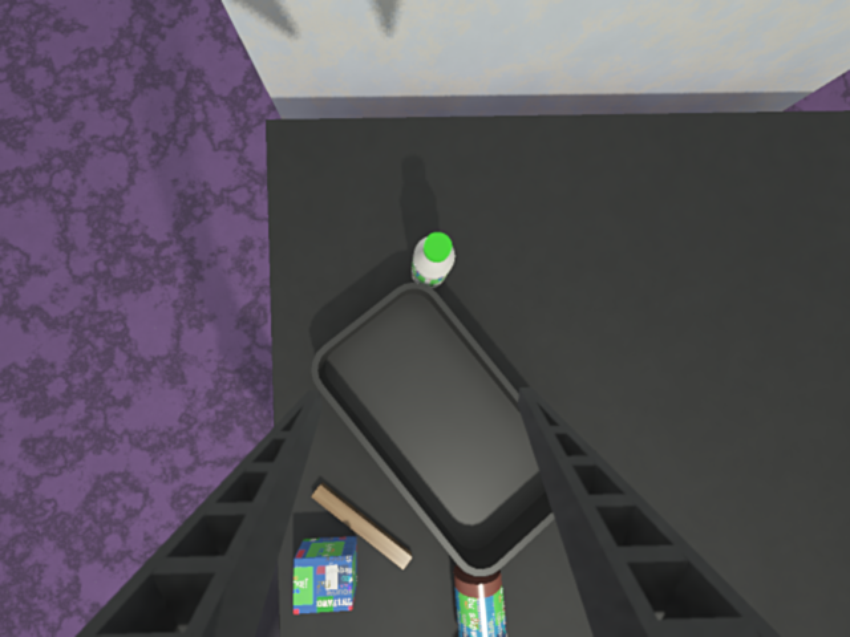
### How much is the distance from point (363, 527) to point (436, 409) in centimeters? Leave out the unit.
17.6

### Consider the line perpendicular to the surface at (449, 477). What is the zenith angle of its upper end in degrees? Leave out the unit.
0

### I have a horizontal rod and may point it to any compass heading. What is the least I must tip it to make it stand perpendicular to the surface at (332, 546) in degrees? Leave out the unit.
0

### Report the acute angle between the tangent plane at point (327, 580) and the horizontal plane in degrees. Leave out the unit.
0

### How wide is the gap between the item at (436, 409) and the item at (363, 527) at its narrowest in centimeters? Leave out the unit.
4.9

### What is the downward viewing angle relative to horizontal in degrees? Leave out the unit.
84

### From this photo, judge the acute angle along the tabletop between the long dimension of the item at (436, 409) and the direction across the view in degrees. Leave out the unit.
51

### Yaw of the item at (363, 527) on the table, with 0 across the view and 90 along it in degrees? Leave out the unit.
38

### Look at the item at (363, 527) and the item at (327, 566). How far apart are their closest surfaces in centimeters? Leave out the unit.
0.8

